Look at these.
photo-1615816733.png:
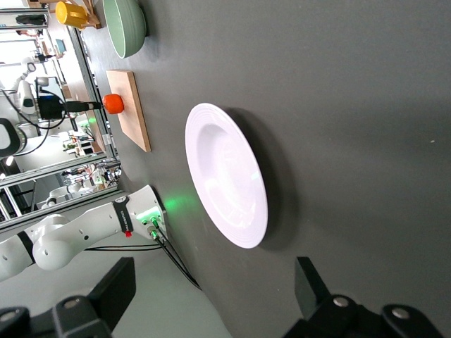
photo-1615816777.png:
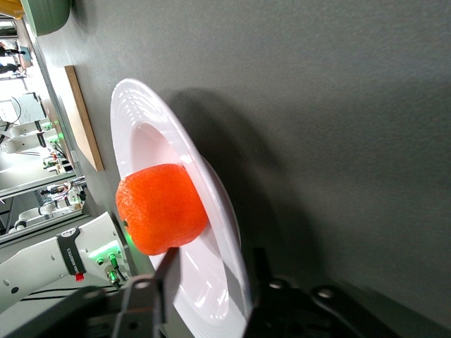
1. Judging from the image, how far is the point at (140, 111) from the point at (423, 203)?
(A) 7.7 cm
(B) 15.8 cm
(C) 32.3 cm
(B)
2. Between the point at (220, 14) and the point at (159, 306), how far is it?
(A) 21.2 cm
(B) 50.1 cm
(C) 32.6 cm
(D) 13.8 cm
(D)
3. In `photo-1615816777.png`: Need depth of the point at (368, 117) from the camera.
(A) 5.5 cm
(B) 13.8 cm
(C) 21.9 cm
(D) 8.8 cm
(D)
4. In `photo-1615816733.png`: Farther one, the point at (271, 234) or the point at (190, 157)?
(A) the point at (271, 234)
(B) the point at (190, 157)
(B)
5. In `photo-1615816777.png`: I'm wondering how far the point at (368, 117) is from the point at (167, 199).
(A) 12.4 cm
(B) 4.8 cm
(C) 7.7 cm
(A)
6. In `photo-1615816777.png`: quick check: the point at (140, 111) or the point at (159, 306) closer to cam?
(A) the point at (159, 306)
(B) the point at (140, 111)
(A)
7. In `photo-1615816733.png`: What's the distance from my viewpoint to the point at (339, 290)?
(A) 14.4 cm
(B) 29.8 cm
(B)
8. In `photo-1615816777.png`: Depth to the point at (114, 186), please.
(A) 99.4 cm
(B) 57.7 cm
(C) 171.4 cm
(B)
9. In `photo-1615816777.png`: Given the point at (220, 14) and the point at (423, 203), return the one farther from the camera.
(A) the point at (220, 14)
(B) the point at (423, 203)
(A)
